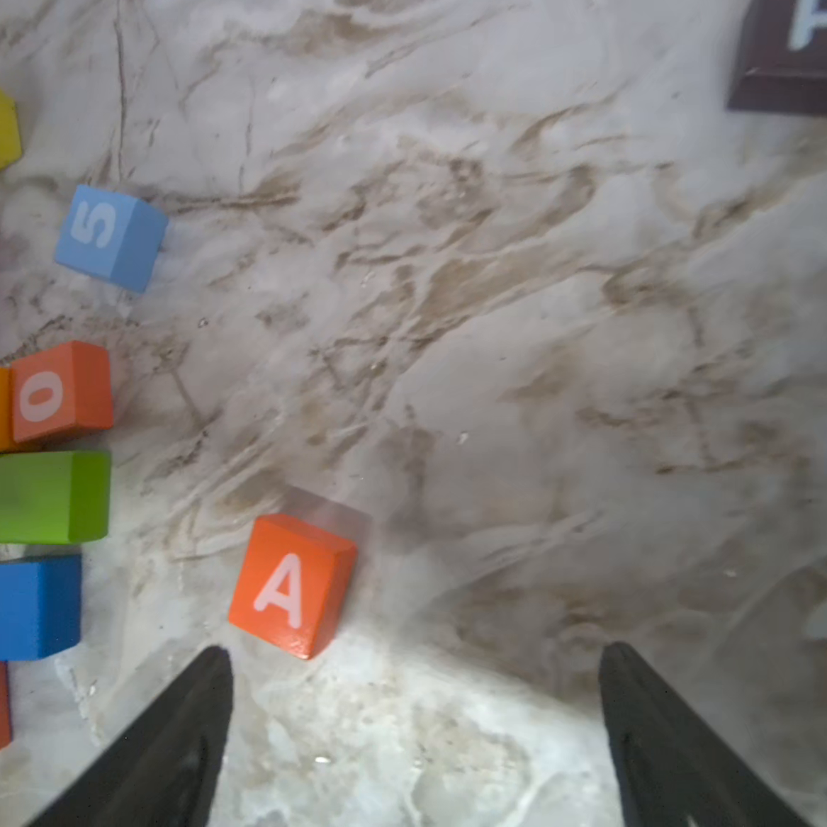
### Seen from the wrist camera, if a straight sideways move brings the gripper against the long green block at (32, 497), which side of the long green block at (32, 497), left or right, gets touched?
right

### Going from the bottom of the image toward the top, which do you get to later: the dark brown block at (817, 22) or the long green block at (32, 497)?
the dark brown block

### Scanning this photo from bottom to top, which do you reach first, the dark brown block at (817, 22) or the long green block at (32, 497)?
the long green block

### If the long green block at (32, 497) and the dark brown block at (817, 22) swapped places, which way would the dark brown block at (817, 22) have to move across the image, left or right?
left

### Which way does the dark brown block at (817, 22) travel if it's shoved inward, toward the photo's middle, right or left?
left

